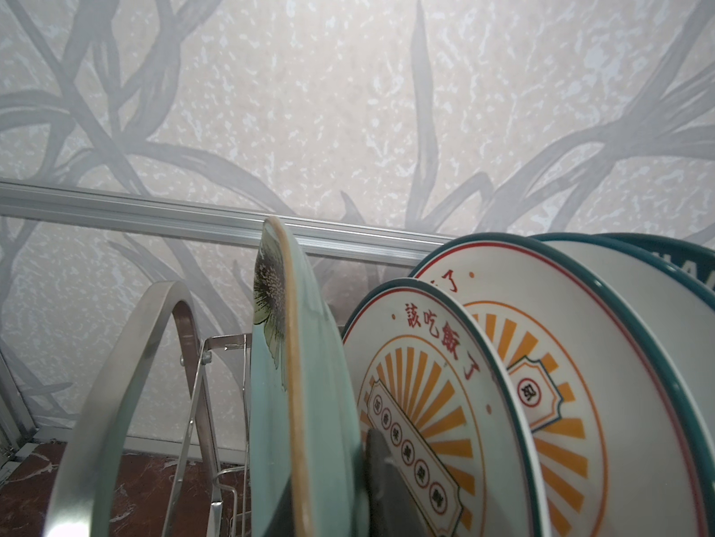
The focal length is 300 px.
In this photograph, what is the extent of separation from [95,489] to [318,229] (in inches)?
10.71

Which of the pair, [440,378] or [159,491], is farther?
[159,491]

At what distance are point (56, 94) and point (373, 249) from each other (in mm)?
364

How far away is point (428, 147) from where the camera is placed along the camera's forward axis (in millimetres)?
326

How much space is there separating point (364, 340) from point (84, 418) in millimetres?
154

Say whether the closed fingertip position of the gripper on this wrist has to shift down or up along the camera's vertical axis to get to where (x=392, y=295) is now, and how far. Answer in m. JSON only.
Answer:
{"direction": "up", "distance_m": 0.036}

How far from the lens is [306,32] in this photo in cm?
28.2

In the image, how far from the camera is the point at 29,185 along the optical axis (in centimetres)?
32.7

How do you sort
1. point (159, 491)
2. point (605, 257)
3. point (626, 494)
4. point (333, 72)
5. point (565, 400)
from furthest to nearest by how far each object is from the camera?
point (159, 491) → point (333, 72) → point (605, 257) → point (565, 400) → point (626, 494)

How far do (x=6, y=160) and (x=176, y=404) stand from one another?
0.377 m

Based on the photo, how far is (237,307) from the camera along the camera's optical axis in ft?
1.336

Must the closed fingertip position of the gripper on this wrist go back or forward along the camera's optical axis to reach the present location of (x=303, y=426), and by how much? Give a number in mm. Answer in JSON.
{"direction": "back", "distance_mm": 38}

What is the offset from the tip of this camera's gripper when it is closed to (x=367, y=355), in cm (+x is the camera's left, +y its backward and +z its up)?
(-1.3, -11.9, -0.6)

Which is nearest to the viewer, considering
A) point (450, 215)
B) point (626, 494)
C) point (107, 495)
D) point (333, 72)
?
point (107, 495)

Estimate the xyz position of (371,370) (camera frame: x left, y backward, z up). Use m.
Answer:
(-0.009, -0.206, -0.065)

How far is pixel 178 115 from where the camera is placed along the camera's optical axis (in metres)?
0.308

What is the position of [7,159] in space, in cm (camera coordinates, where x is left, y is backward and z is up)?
(39.9, -32.1, 11.7)

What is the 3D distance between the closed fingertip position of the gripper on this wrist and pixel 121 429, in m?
0.075

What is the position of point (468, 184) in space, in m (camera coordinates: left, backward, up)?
(-0.121, -0.342, 0.087)

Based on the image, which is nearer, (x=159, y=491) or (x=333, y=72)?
(x=333, y=72)

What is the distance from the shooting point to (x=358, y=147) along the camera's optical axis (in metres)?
0.325

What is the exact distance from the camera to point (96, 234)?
0.360 m

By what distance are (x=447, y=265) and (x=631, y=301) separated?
9.0 cm

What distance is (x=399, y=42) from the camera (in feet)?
0.941

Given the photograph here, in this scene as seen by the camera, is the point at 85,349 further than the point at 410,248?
Yes

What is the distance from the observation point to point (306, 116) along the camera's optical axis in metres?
0.311
